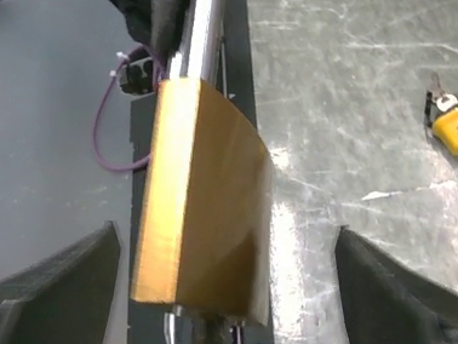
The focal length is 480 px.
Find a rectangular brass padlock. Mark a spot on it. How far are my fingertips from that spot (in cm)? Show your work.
Where the fingertips would meet: pixel (225, 242), depth ≈ 14.9 cm
Rectangular brass padlock: pixel (202, 248), depth ≈ 9.1 cm
Ahead = object depth - fingertip depth = 9.1 - 14.9 = -5.8 cm
Right of the fingertips ≈ -0.2 cm
Down from the fingertips ≈ -0.6 cm
Total distance = √(ahead² + right² + down²) = √((-5.8)² + (-0.2)² + (-0.6)²) = 5.8 cm
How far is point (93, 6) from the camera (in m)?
0.754
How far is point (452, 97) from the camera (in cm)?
47.1
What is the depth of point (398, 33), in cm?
54.4
